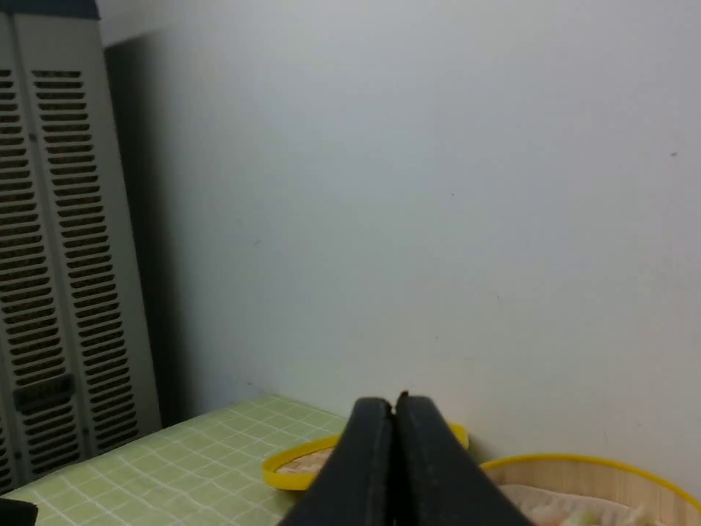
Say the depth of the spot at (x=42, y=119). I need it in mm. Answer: 903 millimeters.
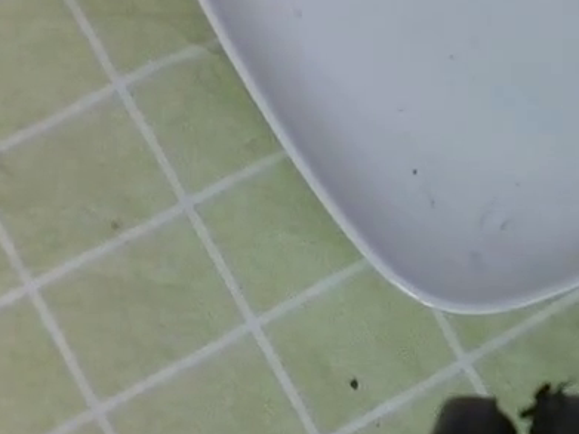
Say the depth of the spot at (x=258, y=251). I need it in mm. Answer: 389 millimeters.
